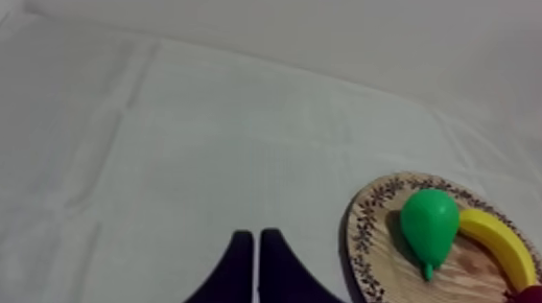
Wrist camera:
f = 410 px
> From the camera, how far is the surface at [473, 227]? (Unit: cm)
The camera sees the surface at [473, 227] at a depth of 44.2 centimeters.
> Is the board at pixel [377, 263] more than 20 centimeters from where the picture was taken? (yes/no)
Yes.
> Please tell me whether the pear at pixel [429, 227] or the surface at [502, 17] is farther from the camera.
Comparing how far the pear at pixel [429, 227] and the surface at [502, 17] are from the camera, the farther is the surface at [502, 17].
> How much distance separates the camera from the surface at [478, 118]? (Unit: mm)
Measured from the camera, the surface at [478, 118] is 786 millimeters away.
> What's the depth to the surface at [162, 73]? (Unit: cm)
Measured from the camera, the surface at [162, 73] is 55.3 centimeters away.
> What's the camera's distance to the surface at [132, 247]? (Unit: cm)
In camera coordinates, the surface at [132, 247] has a depth of 31.4 centimeters.
